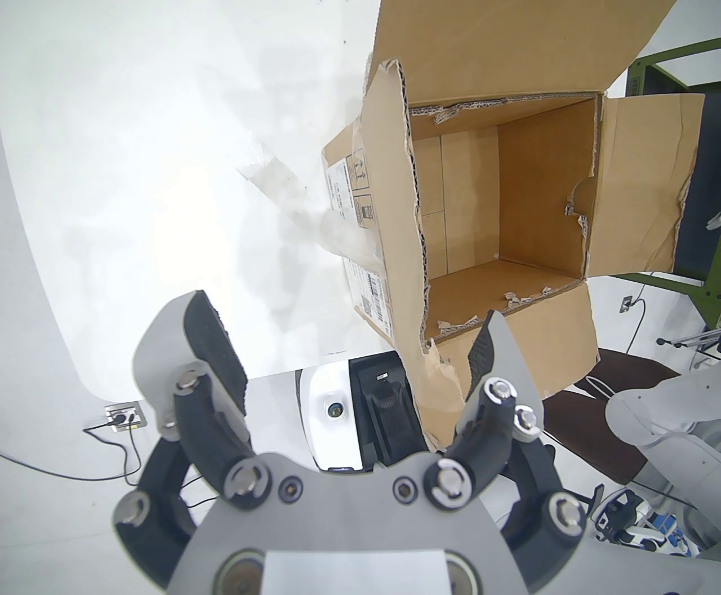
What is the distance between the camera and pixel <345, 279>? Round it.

It's about 42 centimetres away.

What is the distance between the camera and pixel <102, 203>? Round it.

It's about 30 centimetres away.

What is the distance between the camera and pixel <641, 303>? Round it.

It's about 187 centimetres away.

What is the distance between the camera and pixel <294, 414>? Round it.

It's about 119 centimetres away.

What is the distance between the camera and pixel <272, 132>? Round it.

It's about 33 centimetres away.

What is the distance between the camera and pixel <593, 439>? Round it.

It's about 75 centimetres away.

